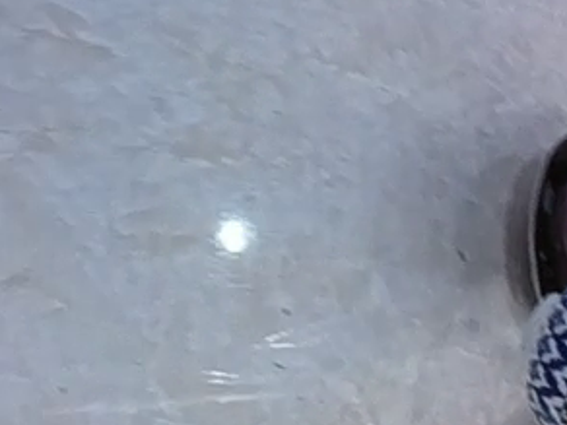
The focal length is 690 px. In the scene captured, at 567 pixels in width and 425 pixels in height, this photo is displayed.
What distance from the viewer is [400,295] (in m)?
0.458

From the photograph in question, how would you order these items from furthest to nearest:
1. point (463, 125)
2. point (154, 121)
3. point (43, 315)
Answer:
point (463, 125) > point (154, 121) > point (43, 315)

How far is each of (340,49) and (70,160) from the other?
0.217m

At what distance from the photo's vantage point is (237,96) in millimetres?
413

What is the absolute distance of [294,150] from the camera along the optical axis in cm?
43.0

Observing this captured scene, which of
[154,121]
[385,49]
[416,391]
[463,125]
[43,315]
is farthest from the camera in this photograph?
[463,125]

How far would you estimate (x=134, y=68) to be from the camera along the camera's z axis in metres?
0.376

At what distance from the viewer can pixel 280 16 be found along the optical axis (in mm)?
446

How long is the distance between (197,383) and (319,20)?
0.260 metres

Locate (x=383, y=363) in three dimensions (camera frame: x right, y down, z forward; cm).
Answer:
(6.5, 9.9, 43.7)

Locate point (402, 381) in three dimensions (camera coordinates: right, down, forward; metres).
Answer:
(0.079, 0.113, 0.443)

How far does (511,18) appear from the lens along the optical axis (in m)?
0.619

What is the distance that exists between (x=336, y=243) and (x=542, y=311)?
0.141 meters

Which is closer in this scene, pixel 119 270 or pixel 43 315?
pixel 43 315

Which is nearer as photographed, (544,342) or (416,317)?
(544,342)

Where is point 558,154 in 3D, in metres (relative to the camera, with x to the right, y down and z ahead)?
(0.227, -0.044, 0.537)

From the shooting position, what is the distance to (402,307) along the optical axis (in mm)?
457

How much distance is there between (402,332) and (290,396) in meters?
0.099

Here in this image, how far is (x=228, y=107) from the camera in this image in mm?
407

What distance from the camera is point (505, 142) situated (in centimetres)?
56.5

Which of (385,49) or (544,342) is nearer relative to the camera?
(544,342)

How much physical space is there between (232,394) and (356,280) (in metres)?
0.115

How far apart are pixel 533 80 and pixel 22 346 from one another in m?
0.508
